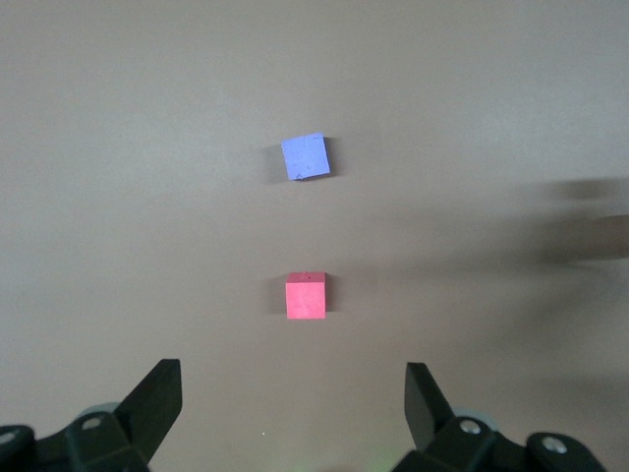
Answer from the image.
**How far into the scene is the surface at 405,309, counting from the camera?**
Roughly 64.9 cm.

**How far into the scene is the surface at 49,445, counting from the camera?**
Roughly 10.2 cm.

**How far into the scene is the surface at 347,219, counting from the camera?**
Roughly 62.6 cm.

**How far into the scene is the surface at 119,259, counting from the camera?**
Roughly 64.8 cm.

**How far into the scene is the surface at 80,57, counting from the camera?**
Roughly 59.5 cm.

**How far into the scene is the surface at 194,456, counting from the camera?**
Roughly 71.0 cm.

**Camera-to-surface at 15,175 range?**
It's roughly 62.8 cm from the lens.

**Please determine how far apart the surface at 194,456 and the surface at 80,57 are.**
Around 71.8 cm.

